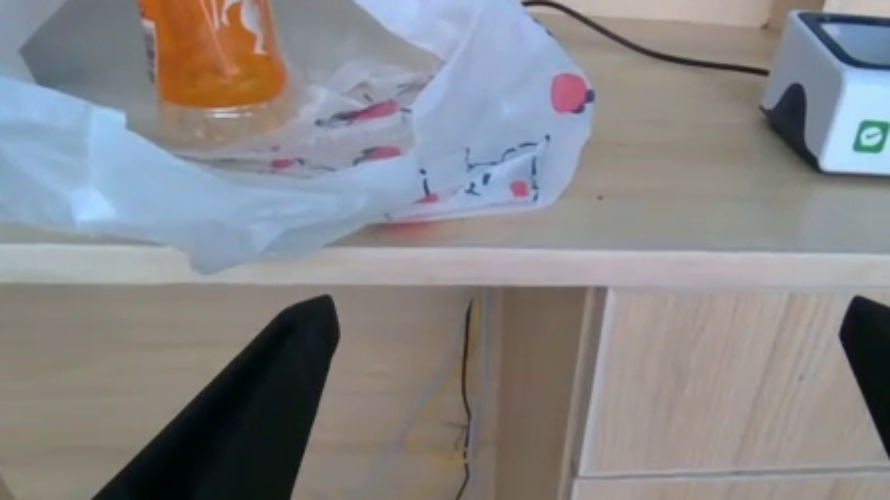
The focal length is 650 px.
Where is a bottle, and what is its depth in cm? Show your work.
Position in the image: (218, 64)
Endpoints: (151, 63), (276, 41)
Size in the image = √((276 − 151)² + (63 − 41)²) = 127 px
Actual size ≈ 6.4 cm
Depth = focal length × actual size / size in the image = 650 × 6.4 / 127 = 32.8 cm
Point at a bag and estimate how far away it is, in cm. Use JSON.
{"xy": [439, 132], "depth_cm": 27.6}
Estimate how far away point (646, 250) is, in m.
0.285
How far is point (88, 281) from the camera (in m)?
0.263
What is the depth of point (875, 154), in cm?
35.6
